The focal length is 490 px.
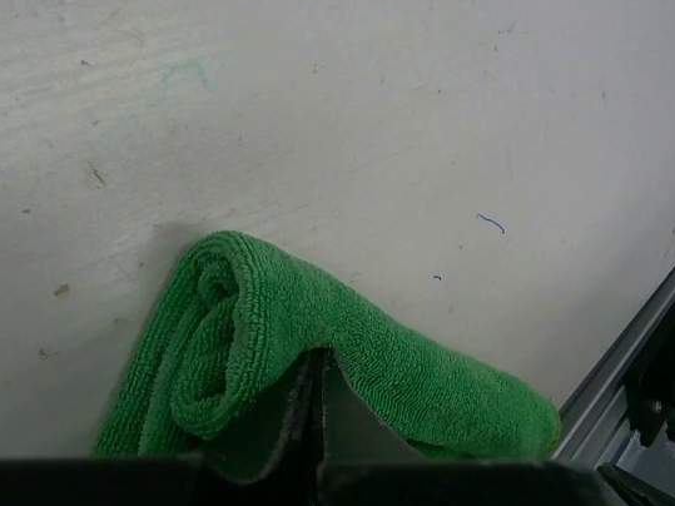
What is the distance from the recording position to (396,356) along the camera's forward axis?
0.15m

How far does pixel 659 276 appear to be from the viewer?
37.8cm

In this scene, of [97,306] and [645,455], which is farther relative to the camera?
[645,455]

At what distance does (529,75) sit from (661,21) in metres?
0.19

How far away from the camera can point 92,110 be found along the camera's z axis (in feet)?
0.40

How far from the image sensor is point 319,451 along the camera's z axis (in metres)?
0.07

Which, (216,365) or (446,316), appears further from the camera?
(446,316)

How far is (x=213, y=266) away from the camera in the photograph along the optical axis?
0.13m

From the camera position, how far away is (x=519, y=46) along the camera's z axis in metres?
0.24

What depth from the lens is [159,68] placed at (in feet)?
0.43

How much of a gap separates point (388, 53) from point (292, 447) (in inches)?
5.95

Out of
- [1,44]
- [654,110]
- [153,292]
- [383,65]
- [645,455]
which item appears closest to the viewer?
[1,44]

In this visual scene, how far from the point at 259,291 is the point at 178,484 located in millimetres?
85

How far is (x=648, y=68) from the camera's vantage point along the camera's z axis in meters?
0.33

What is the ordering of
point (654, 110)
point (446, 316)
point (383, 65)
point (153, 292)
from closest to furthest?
point (153, 292) → point (383, 65) → point (446, 316) → point (654, 110)

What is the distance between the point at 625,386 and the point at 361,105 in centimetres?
29.9

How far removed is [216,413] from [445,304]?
127mm

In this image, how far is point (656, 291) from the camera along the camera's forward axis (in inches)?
15.02

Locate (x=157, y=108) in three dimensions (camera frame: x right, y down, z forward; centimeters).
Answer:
(-4.8, -3.8, 13.1)

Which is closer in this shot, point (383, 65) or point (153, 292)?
point (153, 292)

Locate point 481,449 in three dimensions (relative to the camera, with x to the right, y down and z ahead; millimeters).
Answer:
(51, 69, 168)

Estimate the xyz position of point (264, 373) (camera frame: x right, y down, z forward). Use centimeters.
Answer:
(-1.7, 2.8, 11.1)
